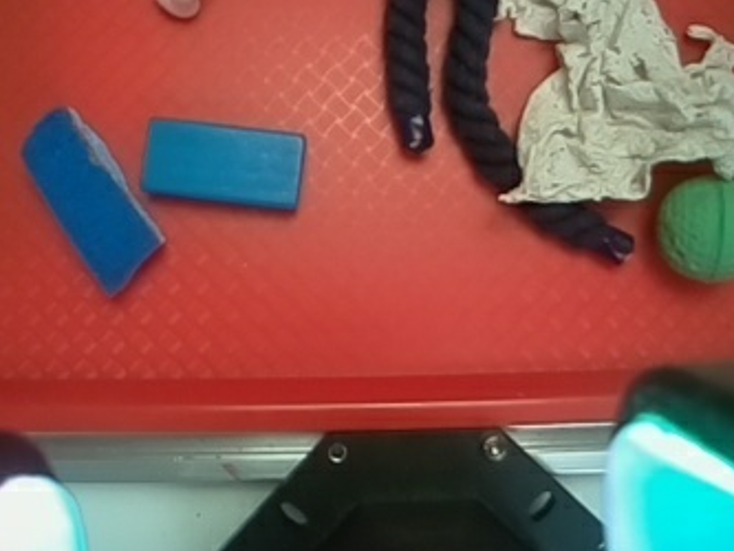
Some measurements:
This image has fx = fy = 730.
Guess how far the tray at pixel (x=342, y=311) is from the lens.
Answer:
I'd estimate 291 mm.
More than 700 mm between the camera and pixel (x=45, y=360)?
Answer:
No
I want to know how far pixel (x=318, y=377) is from the camera.
Answer:
Maybe 289 mm.
Check: pixel (x=616, y=9) nearer than 200 mm to camera?
Answer:
No
